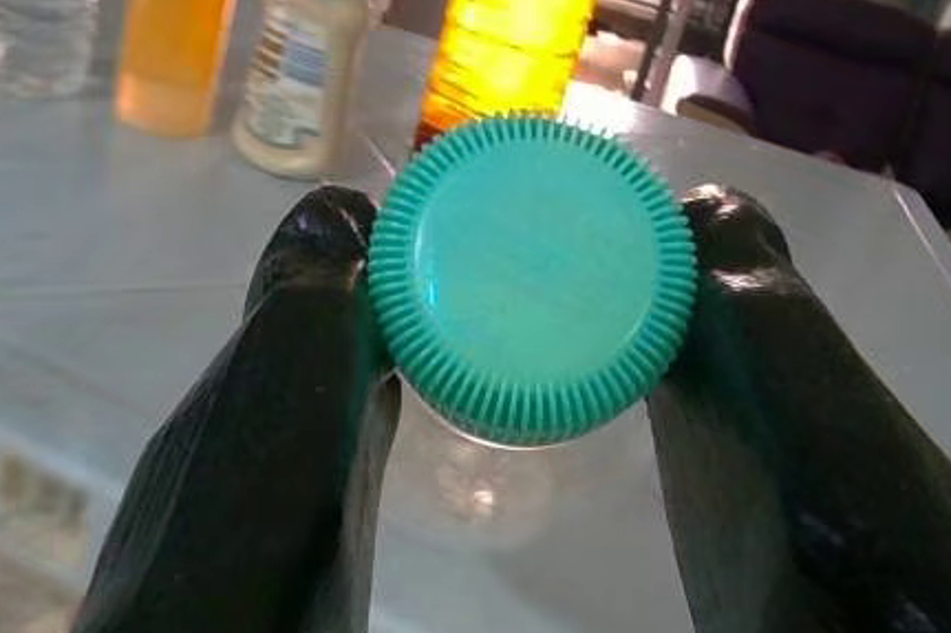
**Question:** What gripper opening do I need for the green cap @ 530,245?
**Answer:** About 0.030 m across.

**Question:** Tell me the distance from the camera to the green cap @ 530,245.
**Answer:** That's 0.083 m.

